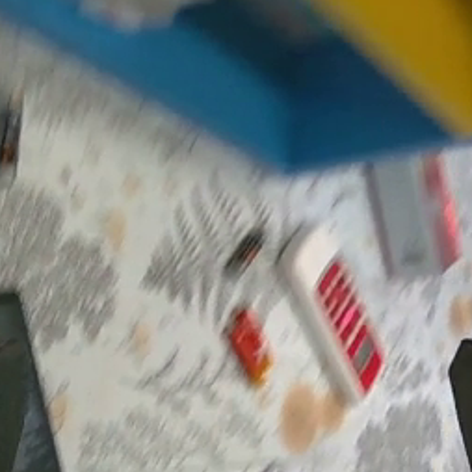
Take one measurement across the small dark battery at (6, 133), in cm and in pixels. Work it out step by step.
Actual size: about 4.2 cm
Edges: (4, 181), (9, 90)
Size in the image = sqrt((9 - 4)^2 + (181 - 90)^2) = 91 px
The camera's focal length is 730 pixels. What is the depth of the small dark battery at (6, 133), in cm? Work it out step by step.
Depth = focal length * actual size / size in the image = 730 * 4.2 / 91 = 33.7 cm
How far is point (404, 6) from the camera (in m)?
0.33
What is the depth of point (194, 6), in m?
0.41
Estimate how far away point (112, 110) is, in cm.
37.5
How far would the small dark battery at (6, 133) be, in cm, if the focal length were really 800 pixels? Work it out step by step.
Depth = focal length * actual size / size in the image = 800 * 4.2 / 91 = 36.9 cm
